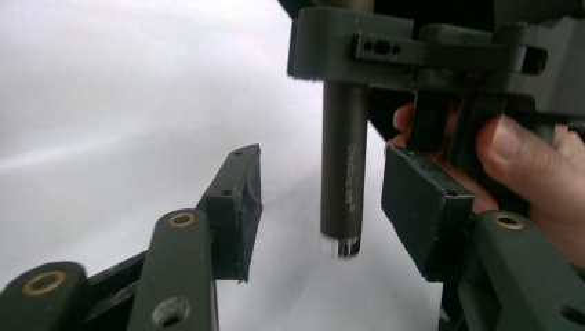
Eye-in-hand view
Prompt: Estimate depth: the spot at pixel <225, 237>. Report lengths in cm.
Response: 7.6 centimetres.

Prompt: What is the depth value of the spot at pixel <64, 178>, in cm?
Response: 12.8 centimetres.

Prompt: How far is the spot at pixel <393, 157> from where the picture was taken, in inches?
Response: 4.2 inches.

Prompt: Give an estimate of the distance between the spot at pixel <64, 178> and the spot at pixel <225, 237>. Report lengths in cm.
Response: 9.8 centimetres.

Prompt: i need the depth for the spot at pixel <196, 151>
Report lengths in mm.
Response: 185 millimetres.

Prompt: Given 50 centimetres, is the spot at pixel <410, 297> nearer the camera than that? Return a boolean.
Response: True

